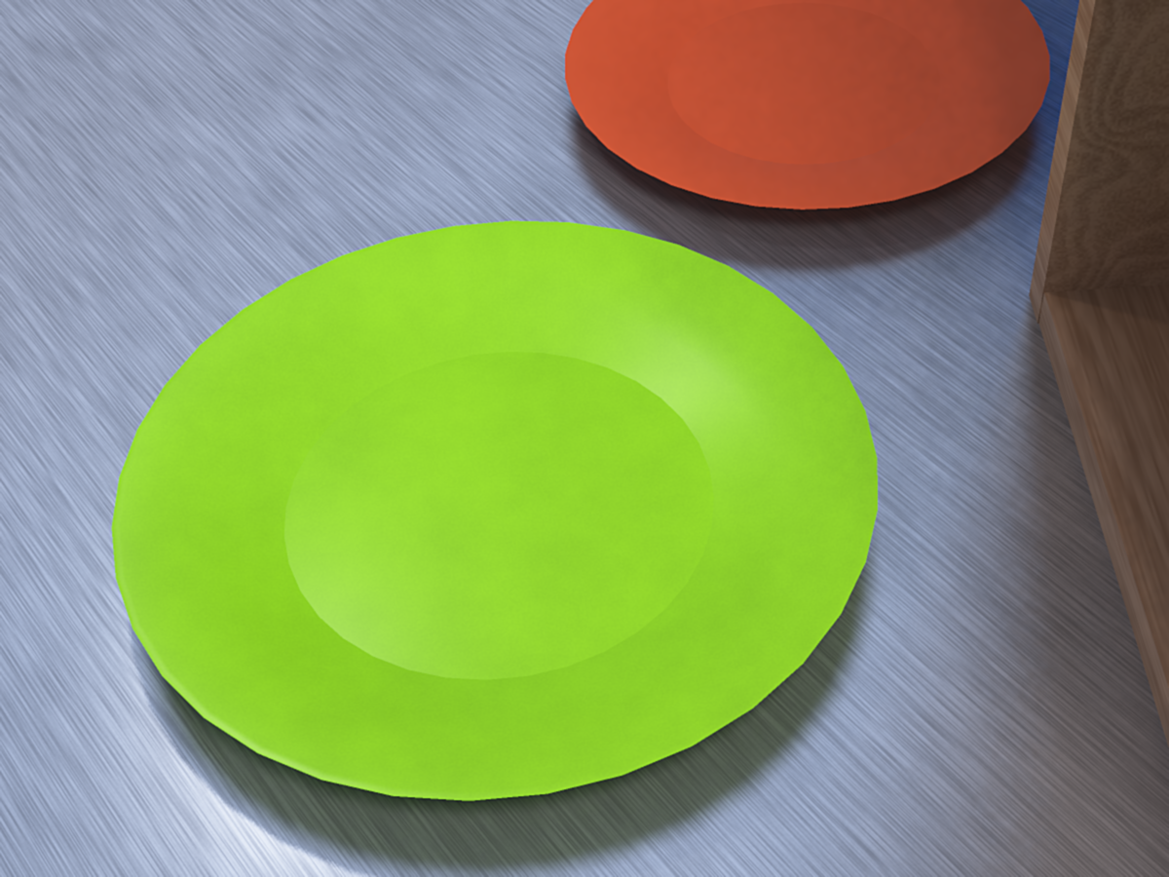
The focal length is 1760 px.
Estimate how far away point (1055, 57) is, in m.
0.77
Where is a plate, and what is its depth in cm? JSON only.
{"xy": [495, 510], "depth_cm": 60.3}
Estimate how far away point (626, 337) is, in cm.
65.2
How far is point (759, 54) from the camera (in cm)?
77.5
